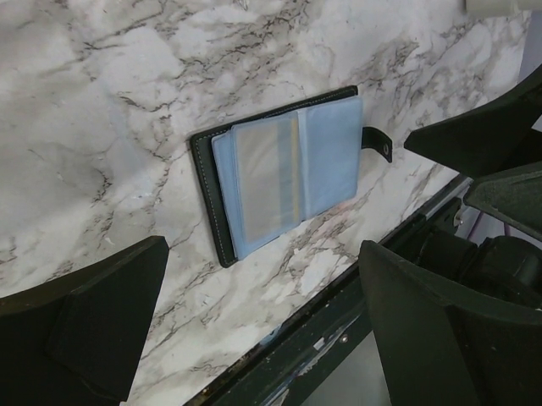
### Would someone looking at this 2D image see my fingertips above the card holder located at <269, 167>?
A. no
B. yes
A

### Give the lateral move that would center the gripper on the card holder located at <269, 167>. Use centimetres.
0.4 cm right.

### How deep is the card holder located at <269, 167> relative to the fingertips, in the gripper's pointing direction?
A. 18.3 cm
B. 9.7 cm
B

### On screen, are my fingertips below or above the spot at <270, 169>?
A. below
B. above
A

